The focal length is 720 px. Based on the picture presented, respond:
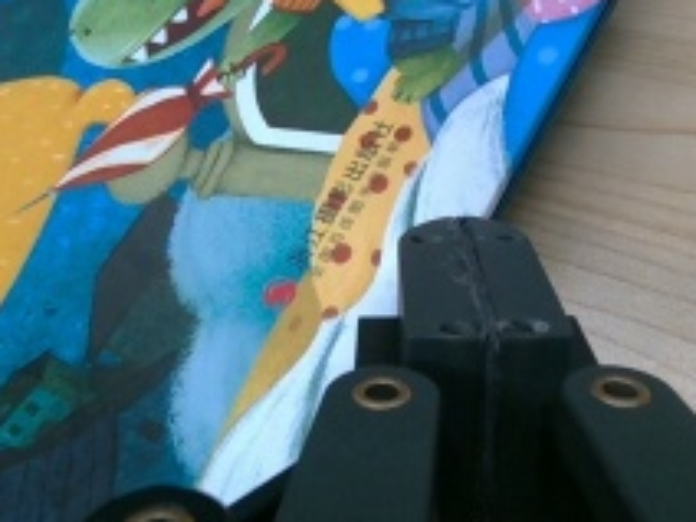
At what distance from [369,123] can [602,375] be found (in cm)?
5.3

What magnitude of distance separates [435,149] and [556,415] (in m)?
0.044

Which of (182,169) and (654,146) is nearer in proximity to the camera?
(182,169)

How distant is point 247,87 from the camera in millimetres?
124

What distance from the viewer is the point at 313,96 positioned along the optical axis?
0.116 m

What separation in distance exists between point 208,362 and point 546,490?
4.5 cm

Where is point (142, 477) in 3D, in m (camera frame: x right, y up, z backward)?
(-0.024, -0.026, -0.089)

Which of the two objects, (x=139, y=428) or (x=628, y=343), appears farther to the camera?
(x=628, y=343)

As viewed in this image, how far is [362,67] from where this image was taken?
0.384ft

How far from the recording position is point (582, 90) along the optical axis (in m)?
0.152

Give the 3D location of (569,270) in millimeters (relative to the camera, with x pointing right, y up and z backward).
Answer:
(42, -2, -133)

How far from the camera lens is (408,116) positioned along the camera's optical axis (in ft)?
0.345

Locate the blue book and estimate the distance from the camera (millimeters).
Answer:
(31, 188), 128 millimeters

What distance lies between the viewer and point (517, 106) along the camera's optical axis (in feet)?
0.327

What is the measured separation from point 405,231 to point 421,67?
3.2cm

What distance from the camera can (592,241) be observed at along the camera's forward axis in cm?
13.5

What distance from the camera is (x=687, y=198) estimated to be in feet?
0.432
